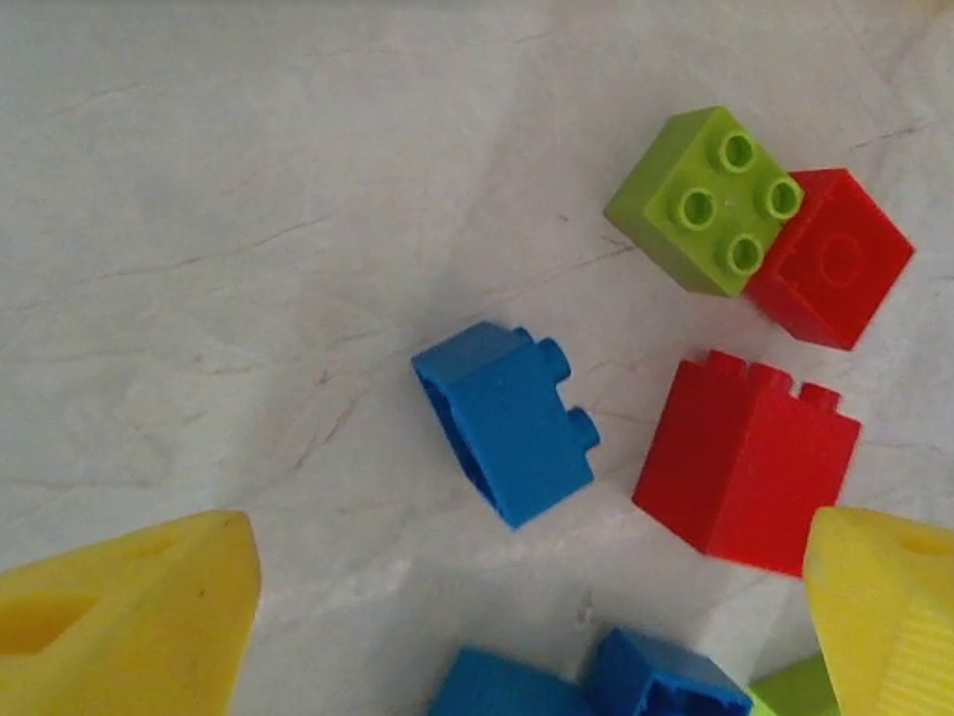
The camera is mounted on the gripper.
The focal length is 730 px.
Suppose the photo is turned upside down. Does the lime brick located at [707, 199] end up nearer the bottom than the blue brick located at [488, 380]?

yes

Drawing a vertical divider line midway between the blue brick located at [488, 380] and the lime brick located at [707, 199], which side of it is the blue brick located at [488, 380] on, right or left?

left

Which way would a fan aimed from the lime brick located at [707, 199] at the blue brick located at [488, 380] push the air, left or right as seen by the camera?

left

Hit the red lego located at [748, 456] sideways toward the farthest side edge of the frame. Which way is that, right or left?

left

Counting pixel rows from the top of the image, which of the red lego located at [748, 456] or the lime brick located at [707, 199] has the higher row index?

the red lego

